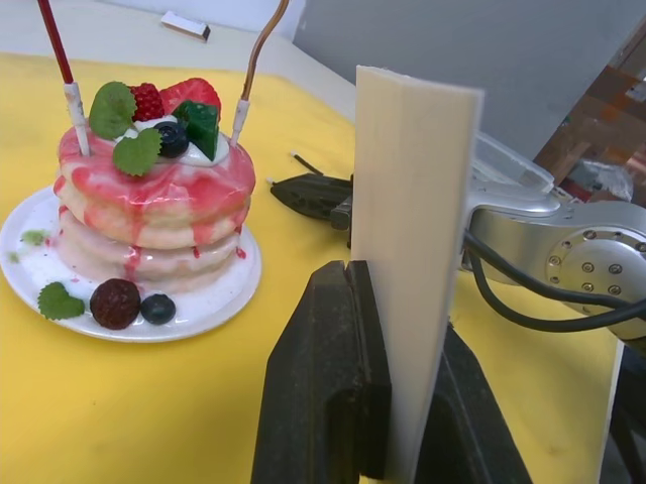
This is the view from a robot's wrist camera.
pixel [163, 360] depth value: 16.6 centimetres
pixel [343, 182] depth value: 29.0 centimetres
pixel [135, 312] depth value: 16.4 centimetres
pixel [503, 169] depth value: 56.1 centimetres
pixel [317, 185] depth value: 28.7 centimetres
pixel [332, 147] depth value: 42.0 centimetres
